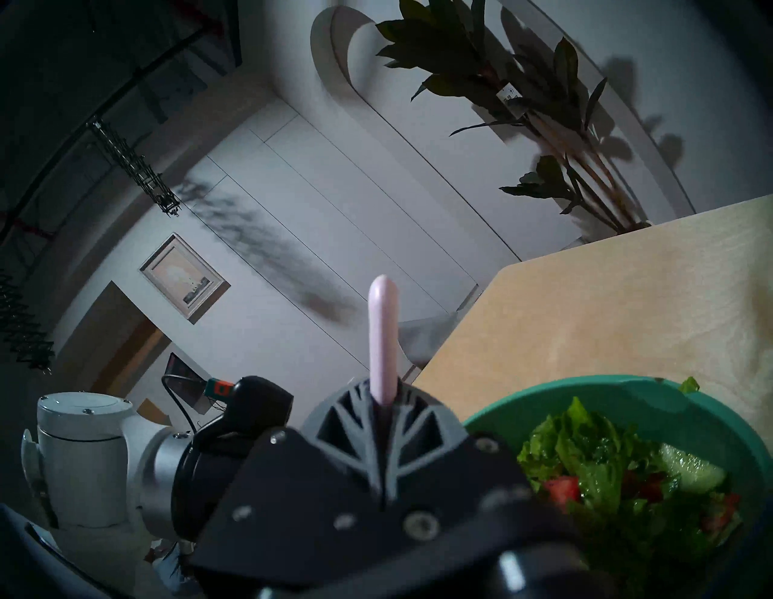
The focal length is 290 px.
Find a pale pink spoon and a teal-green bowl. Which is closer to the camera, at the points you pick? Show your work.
Pale pink spoon: pixel (380, 334), depth: about 9.5 cm
Teal-green bowl: pixel (628, 389), depth: about 12.4 cm
Compare the depths: 9.5 < 12.4
Answer: pale pink spoon
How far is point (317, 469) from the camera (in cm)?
6.8
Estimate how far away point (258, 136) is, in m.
2.25
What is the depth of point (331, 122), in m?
2.17
